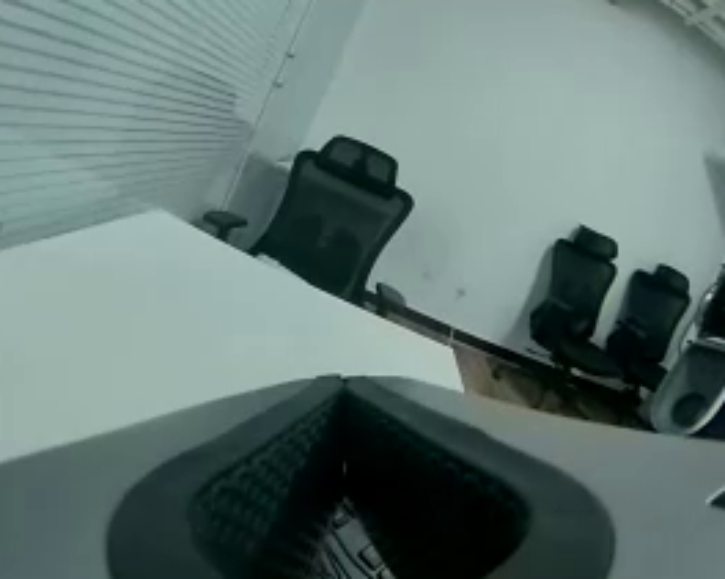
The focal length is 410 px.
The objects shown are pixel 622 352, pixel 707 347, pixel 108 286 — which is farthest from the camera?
pixel 622 352

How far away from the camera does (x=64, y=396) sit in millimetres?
291

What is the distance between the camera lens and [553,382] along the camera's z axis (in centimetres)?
278.3

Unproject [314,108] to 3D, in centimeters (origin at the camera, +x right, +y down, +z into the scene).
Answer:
(-25.0, -94.4, 201.1)

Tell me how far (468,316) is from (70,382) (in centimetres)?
267.1

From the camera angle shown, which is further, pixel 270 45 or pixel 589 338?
pixel 589 338

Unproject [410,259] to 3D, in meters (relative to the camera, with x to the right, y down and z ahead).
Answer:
(0.307, -0.187, 2.648)

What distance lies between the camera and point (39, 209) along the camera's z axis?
0.463 meters

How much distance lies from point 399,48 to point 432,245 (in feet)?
4.082

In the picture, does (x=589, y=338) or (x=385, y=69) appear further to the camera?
(x=589, y=338)

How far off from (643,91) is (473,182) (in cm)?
134.5

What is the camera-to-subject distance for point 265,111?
1215 millimetres

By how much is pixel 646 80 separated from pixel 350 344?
9.408ft

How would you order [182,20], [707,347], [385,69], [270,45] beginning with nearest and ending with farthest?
[182,20], [270,45], [707,347], [385,69]

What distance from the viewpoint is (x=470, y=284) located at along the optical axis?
2.716 meters

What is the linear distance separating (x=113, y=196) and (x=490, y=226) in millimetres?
2314

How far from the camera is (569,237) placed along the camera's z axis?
260.3 cm

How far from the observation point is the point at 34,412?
26.3 centimetres

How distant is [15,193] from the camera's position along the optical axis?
1.312ft

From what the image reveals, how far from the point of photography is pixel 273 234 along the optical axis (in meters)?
1.483

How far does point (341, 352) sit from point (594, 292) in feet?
8.207

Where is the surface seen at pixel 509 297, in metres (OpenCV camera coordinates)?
(0.977, 0.077, 2.754)

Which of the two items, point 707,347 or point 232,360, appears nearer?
point 232,360
